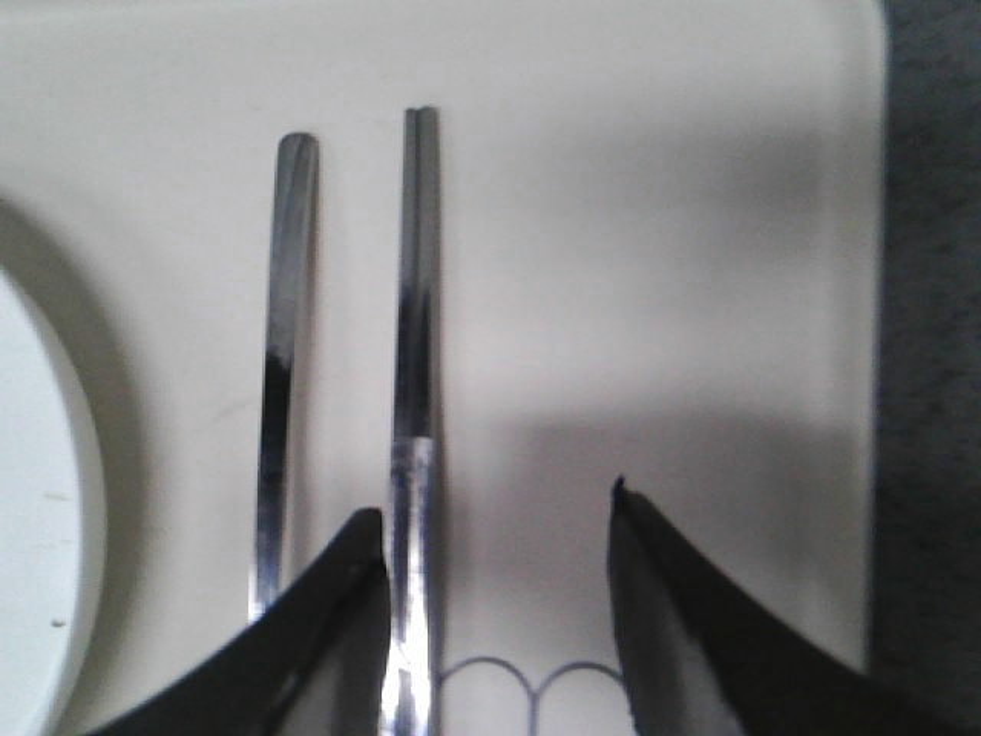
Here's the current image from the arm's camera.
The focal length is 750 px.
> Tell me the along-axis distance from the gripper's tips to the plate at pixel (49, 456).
6.4cm
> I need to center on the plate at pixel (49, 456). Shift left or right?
Left
